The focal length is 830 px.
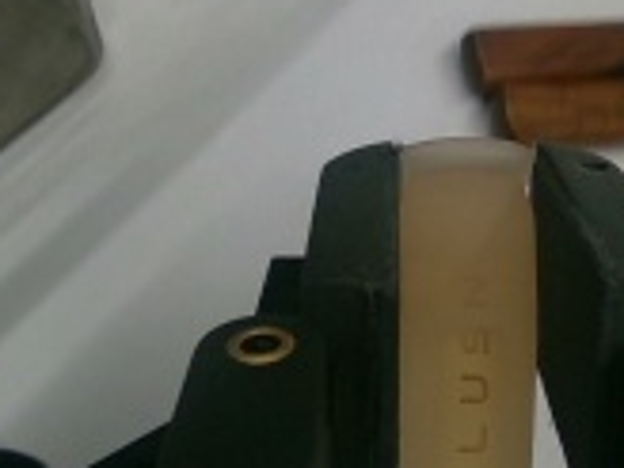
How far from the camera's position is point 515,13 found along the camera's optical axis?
8.12 inches

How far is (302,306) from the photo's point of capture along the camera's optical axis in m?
0.078

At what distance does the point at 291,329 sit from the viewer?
0.248ft

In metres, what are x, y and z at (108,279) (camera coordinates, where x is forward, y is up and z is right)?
(0.175, -0.009, -0.041)

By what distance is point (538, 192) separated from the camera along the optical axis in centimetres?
9.1

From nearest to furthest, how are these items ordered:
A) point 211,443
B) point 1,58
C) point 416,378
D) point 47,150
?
point 211,443, point 416,378, point 1,58, point 47,150

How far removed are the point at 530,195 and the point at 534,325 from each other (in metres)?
0.015

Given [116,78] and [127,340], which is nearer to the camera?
[127,340]

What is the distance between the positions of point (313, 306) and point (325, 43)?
0.134m

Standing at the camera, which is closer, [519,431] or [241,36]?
[519,431]

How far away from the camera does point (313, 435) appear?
6.2cm

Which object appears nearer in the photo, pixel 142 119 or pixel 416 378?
pixel 416 378

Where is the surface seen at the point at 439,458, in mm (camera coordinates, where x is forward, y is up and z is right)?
(87, -23, 13)

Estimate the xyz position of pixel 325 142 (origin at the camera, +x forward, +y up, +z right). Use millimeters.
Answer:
(190, 21, 3)

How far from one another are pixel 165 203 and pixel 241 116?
1.06 inches

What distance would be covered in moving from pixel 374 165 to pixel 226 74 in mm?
104

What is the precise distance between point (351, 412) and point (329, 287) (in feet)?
0.041

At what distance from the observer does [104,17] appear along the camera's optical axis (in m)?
0.199

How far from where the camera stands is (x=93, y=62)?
0.189m

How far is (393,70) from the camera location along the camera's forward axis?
19.8cm

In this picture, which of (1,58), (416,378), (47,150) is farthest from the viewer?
(47,150)

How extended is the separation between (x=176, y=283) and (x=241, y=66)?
0.181 ft

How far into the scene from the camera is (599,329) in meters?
0.074
